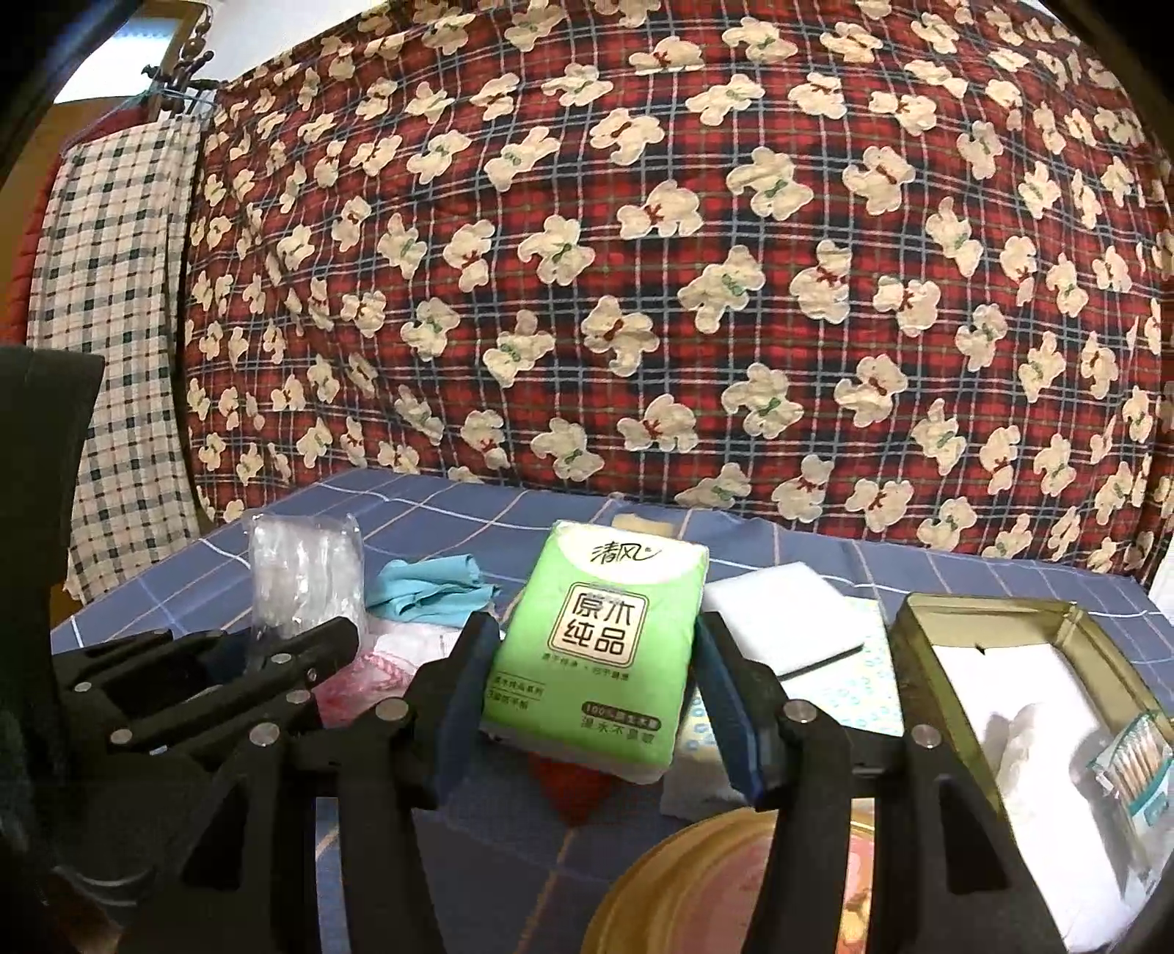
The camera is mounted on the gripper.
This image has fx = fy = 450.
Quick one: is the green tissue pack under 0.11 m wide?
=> yep
